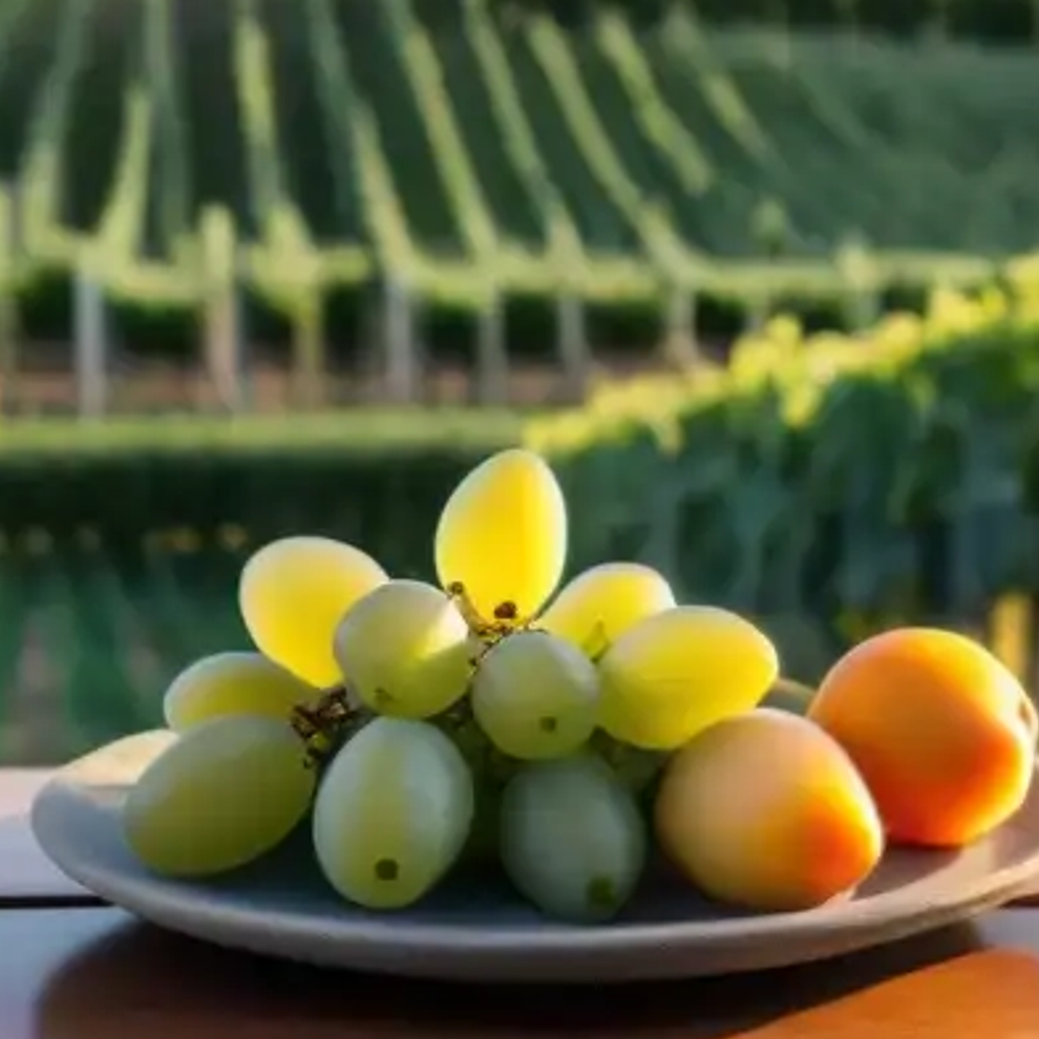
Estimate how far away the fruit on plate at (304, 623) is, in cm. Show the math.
Edges: (349, 544), (287, 672)
Physical size ~ 3.4 cm
Apparent size = sqrt((349 - 287)**2 + (672 - 544)**2) = 142 px
Focal length ~ 3290 px
Distance = focal length * physical size / apparent size = 3290 * 3.4 / 142 = 78.8 cm
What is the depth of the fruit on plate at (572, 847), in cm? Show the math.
Edges: (578, 752), (578, 922)
Physical size ~ 3.6 cm
Apparent size = 922 - 752 = 170 px
Distance = focal length * physical size / apparent size = 3290 * 3.6 / 170 = 69.7 cm
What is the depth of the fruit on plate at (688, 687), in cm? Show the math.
Edges: (598, 678), (777, 678)
Physical size ~ 3.9 cm
Apparent size = 777 - 598 = 179 px
Distance = focal length * physical size / apparent size = 3290 * 3.9 / 179 = 71.7 cm
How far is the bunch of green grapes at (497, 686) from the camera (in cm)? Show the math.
Edges: (145, 868), (754, 628)
Physical size ~ 14.2 cm
Apparent size = sqrt((754 - 145)**2 + (868 - 628)**2) = 655 px
Distance = focal length * physical size / apparent size = 3290 * 14.2 / 655 = 71.3 cm
